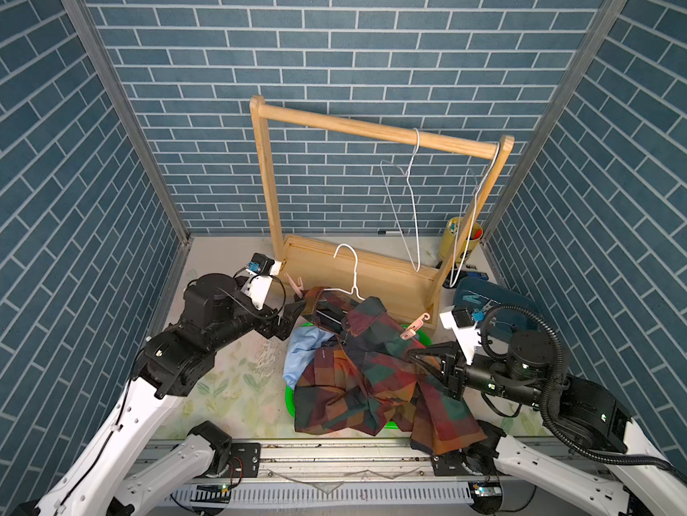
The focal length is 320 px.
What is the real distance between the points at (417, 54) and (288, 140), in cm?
41.4
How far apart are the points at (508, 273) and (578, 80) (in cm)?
60.1
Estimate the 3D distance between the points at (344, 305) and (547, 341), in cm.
38.2
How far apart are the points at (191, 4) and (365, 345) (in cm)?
85.2
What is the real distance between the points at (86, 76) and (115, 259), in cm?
45.4
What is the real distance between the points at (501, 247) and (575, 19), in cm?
67.5
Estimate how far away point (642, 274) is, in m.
0.658
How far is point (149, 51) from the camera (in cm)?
79.0
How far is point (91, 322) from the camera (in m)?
0.772
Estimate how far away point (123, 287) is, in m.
0.893
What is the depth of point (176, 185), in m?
1.096
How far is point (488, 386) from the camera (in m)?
0.493
